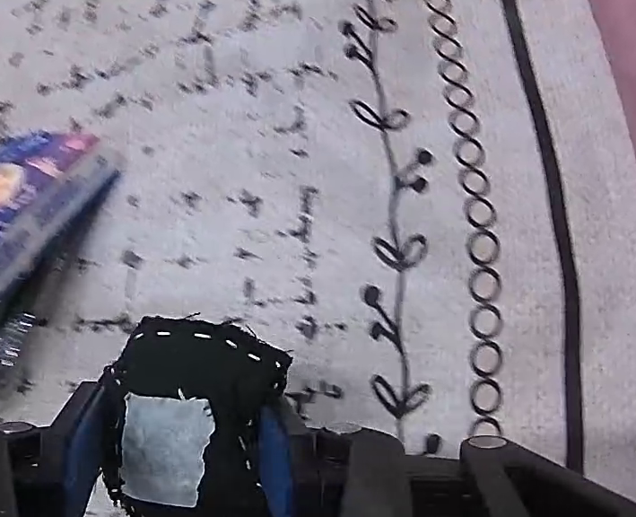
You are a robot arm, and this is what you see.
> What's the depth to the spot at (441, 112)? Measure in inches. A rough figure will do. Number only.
9
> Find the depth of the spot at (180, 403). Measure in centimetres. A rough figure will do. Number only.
13
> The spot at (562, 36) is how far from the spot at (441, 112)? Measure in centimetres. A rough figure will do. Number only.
6
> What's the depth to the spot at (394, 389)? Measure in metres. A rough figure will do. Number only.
0.19
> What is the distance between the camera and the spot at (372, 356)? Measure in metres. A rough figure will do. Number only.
0.20
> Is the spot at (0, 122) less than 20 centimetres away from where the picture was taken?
no
